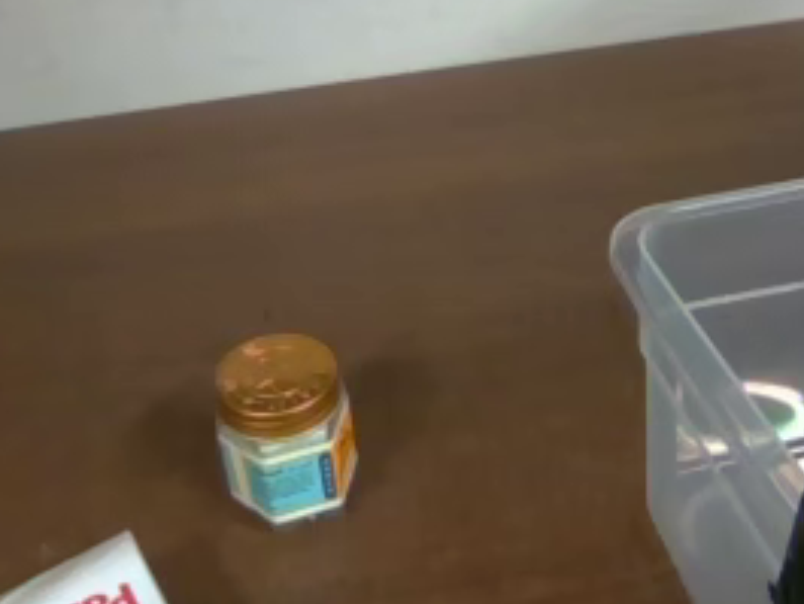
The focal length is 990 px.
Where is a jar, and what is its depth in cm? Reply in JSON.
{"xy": [289, 453], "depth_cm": 30.8}
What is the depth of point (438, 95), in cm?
60.5
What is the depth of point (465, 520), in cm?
31.5
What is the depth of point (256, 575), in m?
0.307
